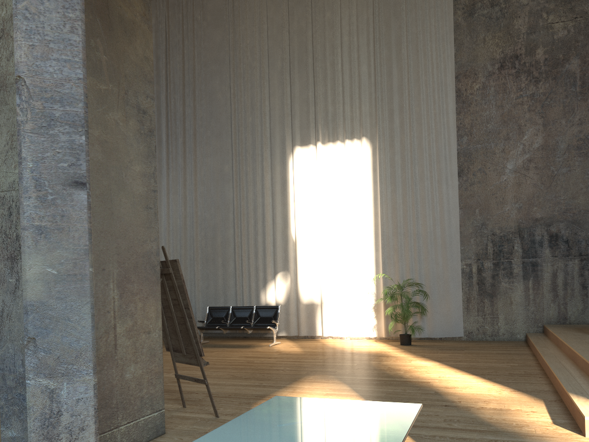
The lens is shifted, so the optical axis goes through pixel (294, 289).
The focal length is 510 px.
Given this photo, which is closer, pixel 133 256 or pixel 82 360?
pixel 82 360

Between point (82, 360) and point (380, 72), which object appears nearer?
point (82, 360)

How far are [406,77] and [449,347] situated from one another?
5713mm

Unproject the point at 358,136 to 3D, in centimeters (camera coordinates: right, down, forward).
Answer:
(141, -337, 1113)

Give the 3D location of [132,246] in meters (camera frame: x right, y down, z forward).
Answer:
(-1.31, -0.34, 4.06)

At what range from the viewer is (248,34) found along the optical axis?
39.4 feet

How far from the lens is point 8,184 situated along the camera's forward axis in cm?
355

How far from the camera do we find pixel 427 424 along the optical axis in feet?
14.6

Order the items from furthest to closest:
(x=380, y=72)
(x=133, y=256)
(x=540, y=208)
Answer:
(x=380, y=72)
(x=540, y=208)
(x=133, y=256)

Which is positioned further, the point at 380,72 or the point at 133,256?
the point at 380,72

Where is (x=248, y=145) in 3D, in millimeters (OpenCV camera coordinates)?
(-1089, -3414, 12033)

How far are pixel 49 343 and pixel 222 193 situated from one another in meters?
10.2

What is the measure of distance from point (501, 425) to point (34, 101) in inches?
164

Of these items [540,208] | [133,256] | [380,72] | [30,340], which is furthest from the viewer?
[380,72]

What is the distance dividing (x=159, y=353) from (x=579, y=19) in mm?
10232

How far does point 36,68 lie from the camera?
2499 millimetres

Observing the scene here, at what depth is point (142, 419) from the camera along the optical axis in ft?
13.6

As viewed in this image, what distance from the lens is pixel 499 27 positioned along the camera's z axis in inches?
401

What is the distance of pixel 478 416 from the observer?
4.67 m

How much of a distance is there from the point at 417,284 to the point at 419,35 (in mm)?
5235

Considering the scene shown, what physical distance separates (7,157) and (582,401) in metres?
5.02

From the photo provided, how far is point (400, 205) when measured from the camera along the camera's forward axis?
1079 centimetres

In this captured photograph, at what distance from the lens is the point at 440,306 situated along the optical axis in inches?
416
